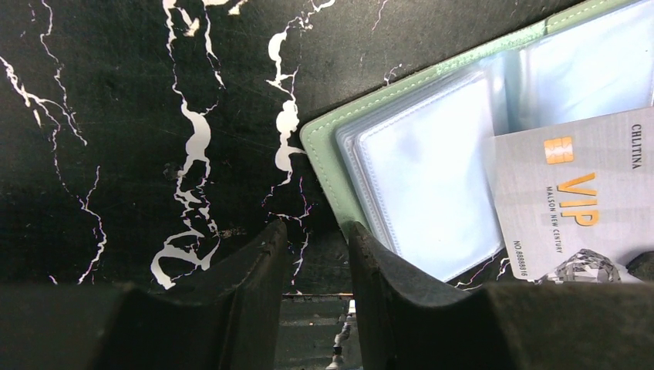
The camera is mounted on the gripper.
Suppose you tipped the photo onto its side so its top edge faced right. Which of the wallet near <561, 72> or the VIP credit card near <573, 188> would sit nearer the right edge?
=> the wallet
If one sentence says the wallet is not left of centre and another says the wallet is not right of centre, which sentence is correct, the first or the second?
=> the first
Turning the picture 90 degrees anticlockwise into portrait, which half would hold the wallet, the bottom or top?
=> top
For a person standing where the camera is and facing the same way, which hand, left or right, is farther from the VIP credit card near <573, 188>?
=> left
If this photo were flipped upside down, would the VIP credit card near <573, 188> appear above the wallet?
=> yes
